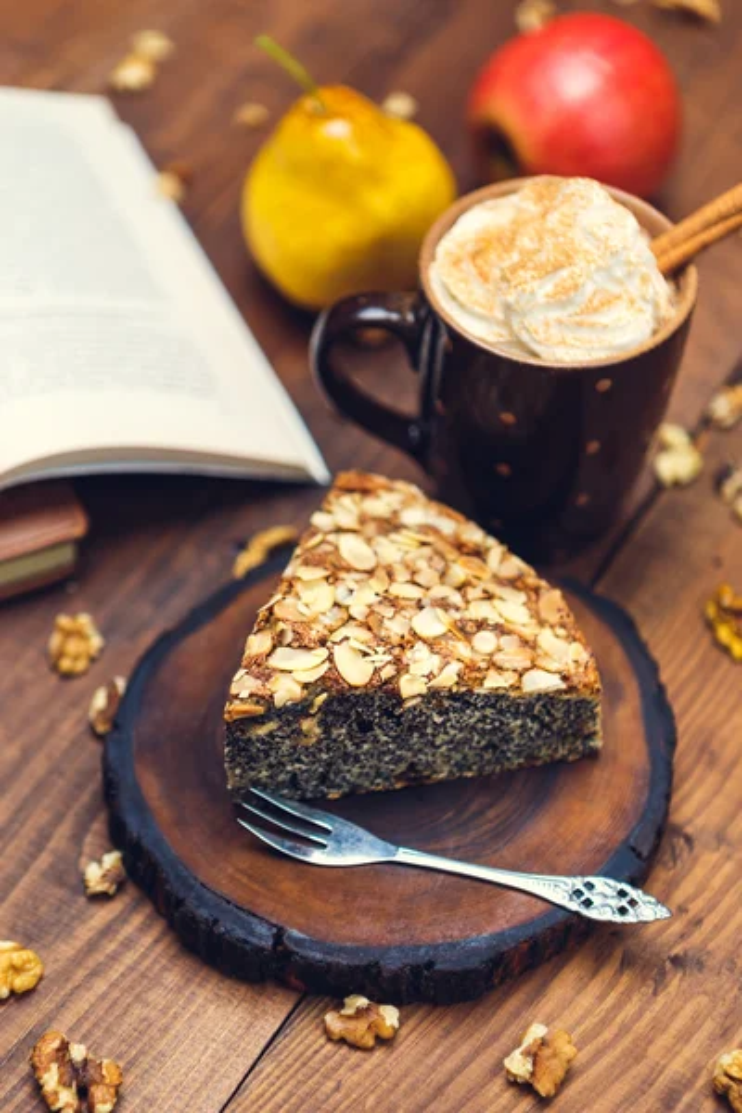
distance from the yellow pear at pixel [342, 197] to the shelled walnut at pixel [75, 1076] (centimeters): 32.2
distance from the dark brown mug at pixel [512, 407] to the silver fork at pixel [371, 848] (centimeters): 14.5
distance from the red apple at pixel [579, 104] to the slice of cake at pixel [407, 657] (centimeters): 25.4
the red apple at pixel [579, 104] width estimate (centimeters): 7.9
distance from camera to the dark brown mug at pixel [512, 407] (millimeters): 664
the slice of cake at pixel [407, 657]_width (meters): 0.107
